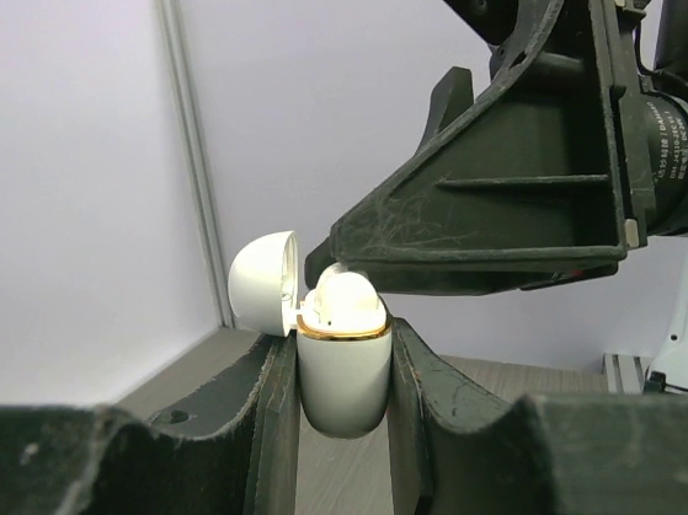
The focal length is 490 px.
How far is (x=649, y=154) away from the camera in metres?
0.149

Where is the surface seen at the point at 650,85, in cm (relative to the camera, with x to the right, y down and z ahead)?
(13.1, -7.4, 20.4)

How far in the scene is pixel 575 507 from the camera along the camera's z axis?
3.0cm

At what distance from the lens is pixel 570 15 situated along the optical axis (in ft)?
0.492

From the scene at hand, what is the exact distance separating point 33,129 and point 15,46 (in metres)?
0.105

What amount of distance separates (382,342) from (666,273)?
735mm

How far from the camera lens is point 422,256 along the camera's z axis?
0.429 feet

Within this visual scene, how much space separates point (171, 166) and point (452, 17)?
543 mm

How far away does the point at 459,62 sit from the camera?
701mm

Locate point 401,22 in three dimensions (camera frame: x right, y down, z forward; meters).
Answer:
(0.086, -0.346, 0.715)

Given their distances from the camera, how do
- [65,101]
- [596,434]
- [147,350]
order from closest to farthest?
[596,434] → [65,101] → [147,350]

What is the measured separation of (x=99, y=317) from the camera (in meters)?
0.772

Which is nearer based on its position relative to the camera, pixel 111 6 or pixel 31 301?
pixel 31 301

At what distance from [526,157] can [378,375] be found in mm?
83

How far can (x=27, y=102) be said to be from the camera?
25.91 inches

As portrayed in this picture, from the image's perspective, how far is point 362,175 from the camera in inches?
31.99

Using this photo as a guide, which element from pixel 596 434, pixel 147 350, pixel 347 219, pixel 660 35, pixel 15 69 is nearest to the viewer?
pixel 596 434

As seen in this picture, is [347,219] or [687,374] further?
[687,374]

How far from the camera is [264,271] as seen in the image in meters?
0.106

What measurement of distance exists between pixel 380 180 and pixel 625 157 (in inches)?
26.28

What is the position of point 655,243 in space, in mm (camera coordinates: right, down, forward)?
(445, -19, 675)

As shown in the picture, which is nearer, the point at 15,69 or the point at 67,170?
the point at 15,69

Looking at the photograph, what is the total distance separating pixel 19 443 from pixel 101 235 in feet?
2.697
